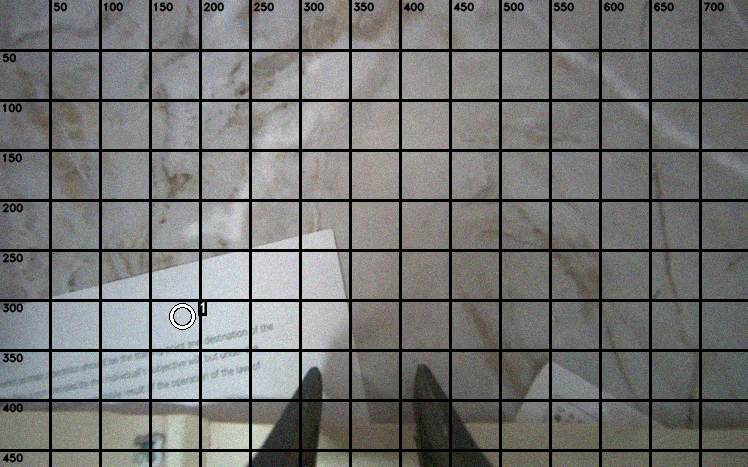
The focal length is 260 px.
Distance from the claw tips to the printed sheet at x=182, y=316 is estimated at 3.1 in.
